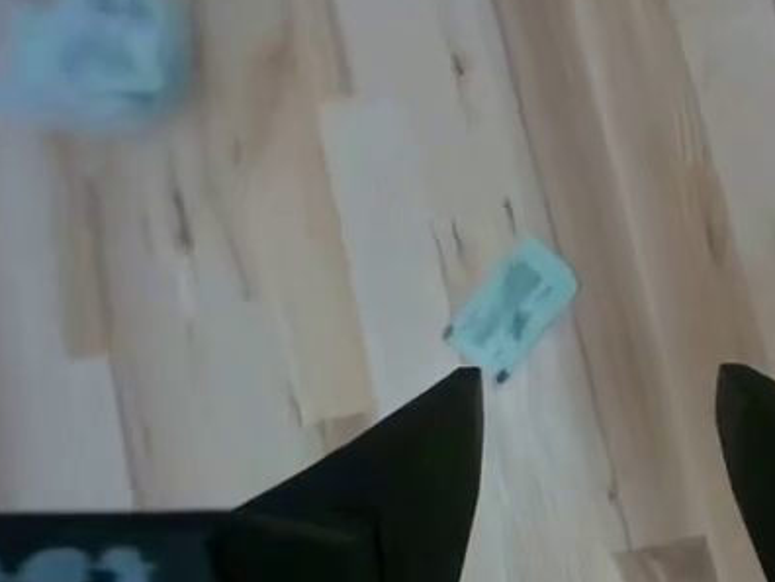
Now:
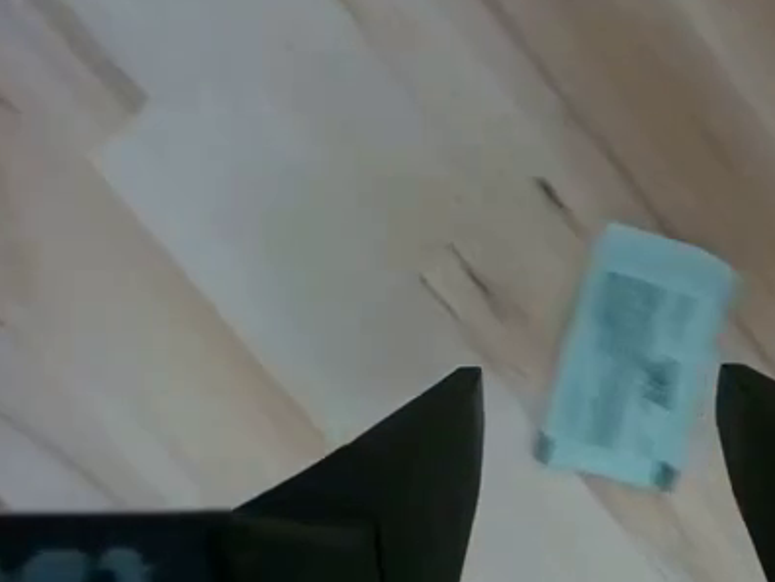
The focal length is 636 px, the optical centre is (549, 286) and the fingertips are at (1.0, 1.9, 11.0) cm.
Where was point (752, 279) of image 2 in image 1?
[588, 295]
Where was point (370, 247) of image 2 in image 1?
[418, 203]
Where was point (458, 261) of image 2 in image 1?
[452, 224]
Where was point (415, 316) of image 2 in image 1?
[422, 243]
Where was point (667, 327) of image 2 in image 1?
[535, 297]
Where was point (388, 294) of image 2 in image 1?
[415, 228]
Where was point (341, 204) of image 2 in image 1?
[415, 178]
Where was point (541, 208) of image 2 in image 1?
[501, 215]
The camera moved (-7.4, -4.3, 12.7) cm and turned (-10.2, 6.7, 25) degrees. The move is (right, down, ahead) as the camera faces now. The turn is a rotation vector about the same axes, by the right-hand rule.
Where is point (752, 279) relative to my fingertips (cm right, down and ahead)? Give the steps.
In image 1: (588, 295)
Lens distortion: small
Corrected for the turn = (588, 295) rotated by (10.2, -6.7, -25) degrees = (491, 183)
Shift in x = 491 − 752 = -261 px
Pixels from centre = 491 − 549 = -58 px
Depth = (focal length × move right − pixels from centre × move ahead) ÷ shift = (636 × (-7.4) − (-58) × 12.7) ÷ (-261) = (-4706.4 − (-736.6)) ÷ (-261) = -3969.8 ÷ (-261) = 15.2 cm
Right of the camera = (x − centre x) × depth ÷ focal length = (752 − 549) × 15.2 ÷ 636 = 4.9 cm
Down from the camera = (y − centre y) × depth ÷ focal length = (279 − 286) × 15.2 ÷ 636 = -0.2 cm
From the fingertips = (right, down, depth) − fingertips = (4.9, -0.2, 15.2) − (1.0, 1.9, 11.0) = (3.9, -2.1, 4.2) cm
If I closed now, would that point be between the fingertips? no
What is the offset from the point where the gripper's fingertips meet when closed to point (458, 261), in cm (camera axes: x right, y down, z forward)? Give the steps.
In image 1: (452, 224)
Lens distortion: small
Corrected for the turn = (452, 224) rotated by (10.2, -6.7, -25) degrees = (329, 174)
Shift in x = 329 − 458 = -129 px
Pixels from centre = 329 − 549 = -220 px
Depth = (focal length × move right − pixels from centre × move ahead) ÷ shift = (636 × (-7.4) − (-220) × 12.7) ÷ (-129) = (-4706.4 − (-2794)) ÷ (-129) = -1912.4 ÷ (-129) = 14.8 cm
Right of the camera = (x − centre x) × depth ÷ focal length = (458 − 549) × 14.8 ÷ 636 = -2.1 cm
Down from the camera = (y − centre y) × depth ÷ focal length = (261 − 286) × 14.8 ÷ 636 = -0.6 cm
From the fingertips = (right, down, depth) − fingertips = (-2.1, -0.6, 14.8) − (1.0, 1.9, 11.0) = (-3.1, -2.5, 3.8) cm
If I closed now, would that point be between the fingertips? no
